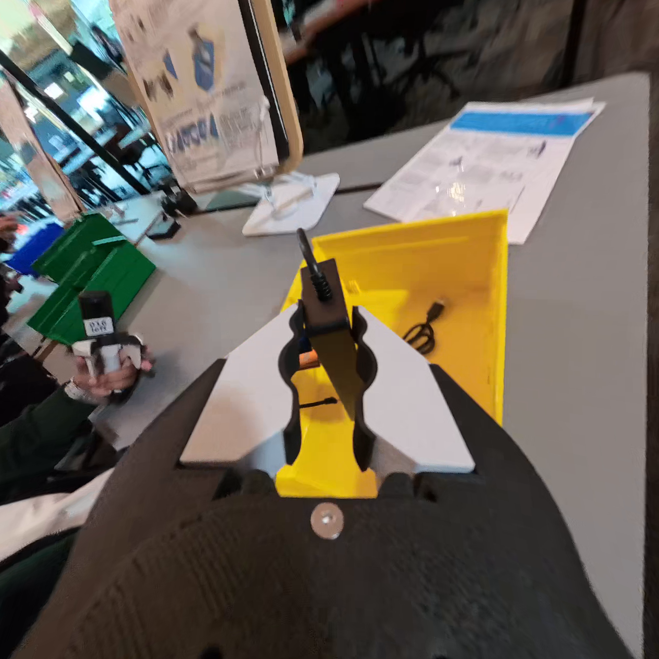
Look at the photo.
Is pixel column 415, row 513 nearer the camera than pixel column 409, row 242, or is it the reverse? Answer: pixel column 415, row 513
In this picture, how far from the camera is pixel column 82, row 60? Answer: about 205.8 cm
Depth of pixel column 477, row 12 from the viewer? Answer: about 235.9 cm
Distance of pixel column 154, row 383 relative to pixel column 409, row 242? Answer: about 51.0 cm
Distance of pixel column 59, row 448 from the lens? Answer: about 50.8 cm
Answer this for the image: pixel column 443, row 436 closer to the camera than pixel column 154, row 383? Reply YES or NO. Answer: YES
